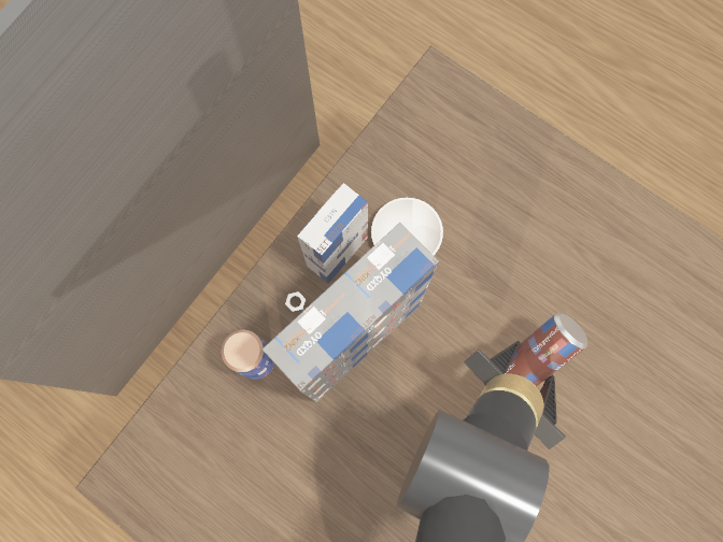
Q1. Is the surface at (425, 472) more in the foreground than the can at (548, 348)? (Y/N)
A1. Y

Q2. Please tell me the depth of the box at (335, 232) as seen from the camera. Round it. Tell me briefly.
A2. The camera is 37 in from the box at (335, 232).

Q3. Looking at this photo, what's the depth of the surface at (684, 284)? Round it. Tell me briefly.
A3. That's 43 in.

